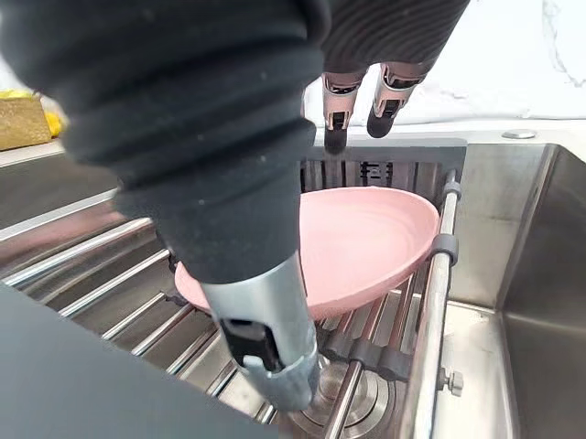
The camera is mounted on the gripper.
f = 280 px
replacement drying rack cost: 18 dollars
Guess how far the spot at x=258, y=362 is from the lens. In centimeters, please. A rough figure will do. Spell it out.
seven centimetres
Compute the depth difference, the pink dish at x=366, y=242 minus the spot at x=354, y=359. In centimeters, please. A rough figure will do. Spell it out.
eight centimetres
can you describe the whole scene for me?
a dark robotic hand with metallic fingertips reaches over a stainless steel sink. a pink plate sits on a rack of metal bars inside it, with a drain visible below. behind the sink is a white marbled surface, and something yellow and brown is at the left edge.
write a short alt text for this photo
robot fingers hover over a pink plate resting on a metal rack in a stainless steel sink.
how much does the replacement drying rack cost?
the replacement drying rack costs 18 dollars.
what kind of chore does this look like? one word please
dishwashing
